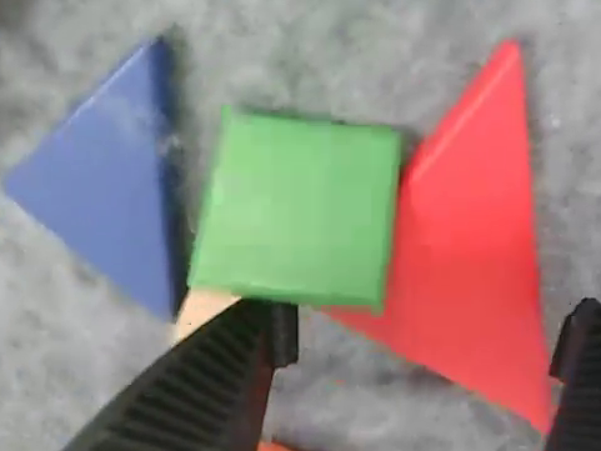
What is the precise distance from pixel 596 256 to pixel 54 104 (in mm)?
121

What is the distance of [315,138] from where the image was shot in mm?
108

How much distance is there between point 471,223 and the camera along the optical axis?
11.5cm

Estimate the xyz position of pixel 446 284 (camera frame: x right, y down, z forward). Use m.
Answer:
(0.031, 0.013, 0.122)

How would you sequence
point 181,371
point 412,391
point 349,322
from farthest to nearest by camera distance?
point 412,391, point 349,322, point 181,371

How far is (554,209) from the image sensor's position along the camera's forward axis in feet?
0.394

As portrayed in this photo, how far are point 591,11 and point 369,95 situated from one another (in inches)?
1.68

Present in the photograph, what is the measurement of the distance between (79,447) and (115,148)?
0.057 m

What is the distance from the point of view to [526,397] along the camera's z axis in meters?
0.135

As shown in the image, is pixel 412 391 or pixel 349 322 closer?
pixel 349 322

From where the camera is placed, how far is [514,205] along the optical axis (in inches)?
4.41

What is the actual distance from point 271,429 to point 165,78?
10.2 cm

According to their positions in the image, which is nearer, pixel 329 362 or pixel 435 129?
pixel 435 129

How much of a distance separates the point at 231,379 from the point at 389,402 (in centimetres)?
7.1

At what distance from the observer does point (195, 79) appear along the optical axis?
0.372 ft

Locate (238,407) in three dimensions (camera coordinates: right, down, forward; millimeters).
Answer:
(-10, 29, 91)

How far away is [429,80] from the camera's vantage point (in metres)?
0.109

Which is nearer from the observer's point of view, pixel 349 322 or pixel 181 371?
pixel 181 371

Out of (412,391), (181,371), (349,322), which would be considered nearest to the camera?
(181,371)

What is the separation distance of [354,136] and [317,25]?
22mm

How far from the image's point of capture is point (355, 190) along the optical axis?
0.354ft

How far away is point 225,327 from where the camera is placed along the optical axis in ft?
0.354

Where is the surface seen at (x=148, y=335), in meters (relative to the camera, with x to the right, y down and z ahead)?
(-0.039, 0.028, 0.150)
